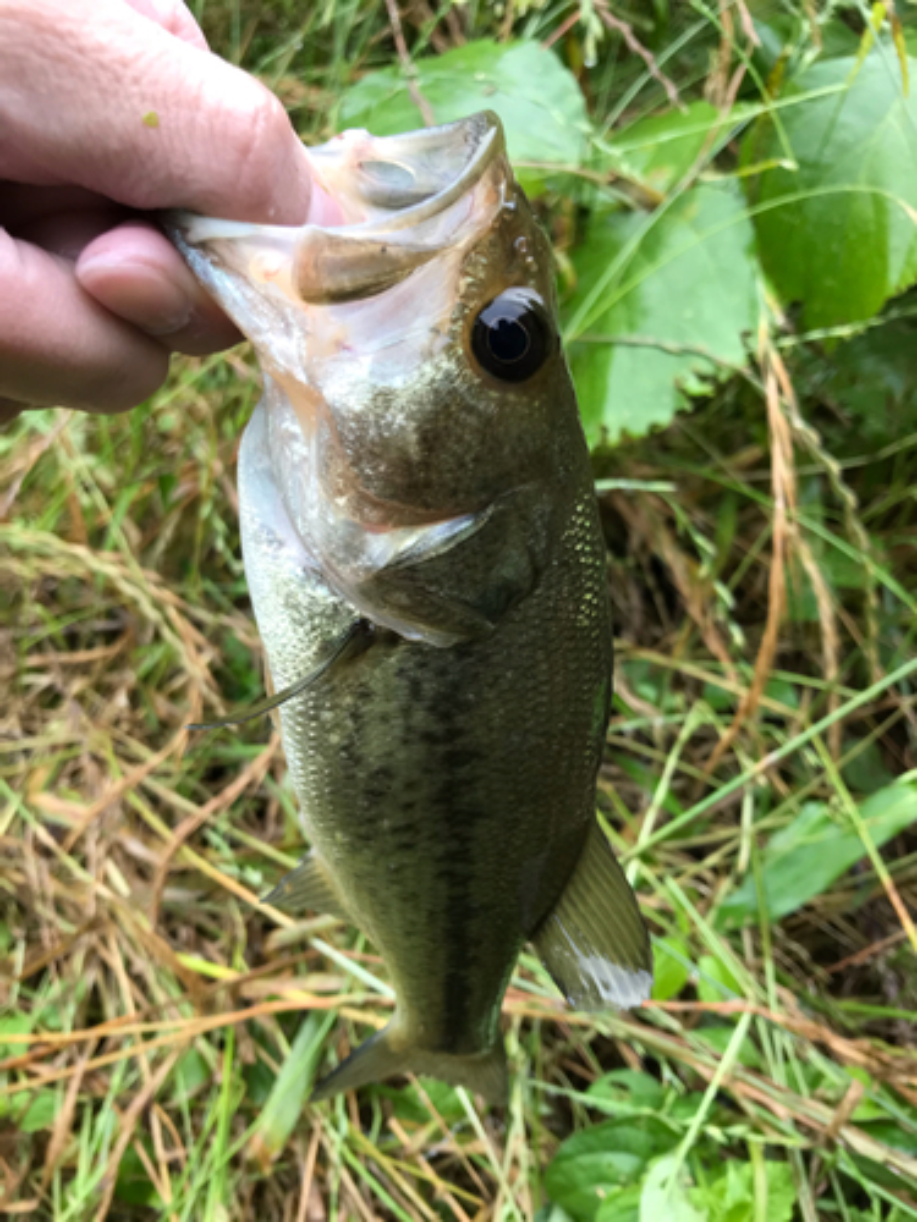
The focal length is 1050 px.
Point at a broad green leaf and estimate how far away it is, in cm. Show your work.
Location: (659, 309)
Endpoints: (592, 443), (725, 184)
Size in pixels = sqrt((725 - 592)**2 + (443 - 184)**2) = 291 px
Physical size ~ 7.5 cm
Depth = focal length * physical size / size in pixels = 1050 * 7.5 / 291 = 27.1 cm
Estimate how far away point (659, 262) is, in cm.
27.2
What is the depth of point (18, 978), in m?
0.30
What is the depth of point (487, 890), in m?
0.20
